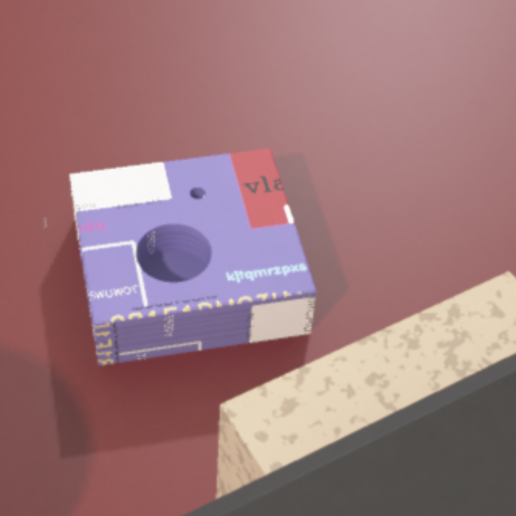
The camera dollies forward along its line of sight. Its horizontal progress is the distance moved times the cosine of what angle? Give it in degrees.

51

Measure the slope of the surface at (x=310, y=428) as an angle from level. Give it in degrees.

0

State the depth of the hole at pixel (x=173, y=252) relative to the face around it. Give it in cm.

1.3

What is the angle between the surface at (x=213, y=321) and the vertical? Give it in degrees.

0

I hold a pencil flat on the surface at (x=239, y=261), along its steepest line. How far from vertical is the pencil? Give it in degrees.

90

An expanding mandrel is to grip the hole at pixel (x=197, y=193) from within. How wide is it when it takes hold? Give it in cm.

0.5

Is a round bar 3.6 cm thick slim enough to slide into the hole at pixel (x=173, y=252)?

no

